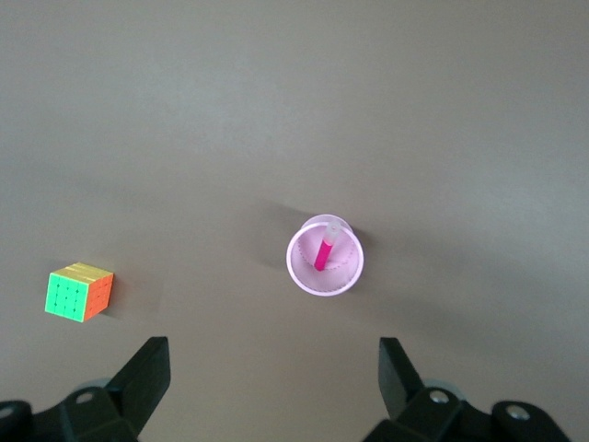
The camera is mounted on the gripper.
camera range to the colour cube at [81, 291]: 20 in
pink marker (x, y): [323, 252]
